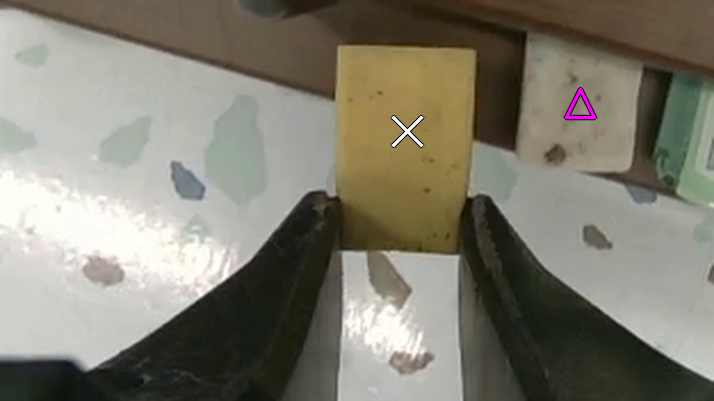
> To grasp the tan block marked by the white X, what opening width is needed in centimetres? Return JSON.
{"result_cm": 2.2}
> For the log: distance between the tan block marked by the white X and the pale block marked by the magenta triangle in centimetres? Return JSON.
{"result_cm": 3.1}
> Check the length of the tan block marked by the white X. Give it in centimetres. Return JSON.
{"result_cm": 3.4}
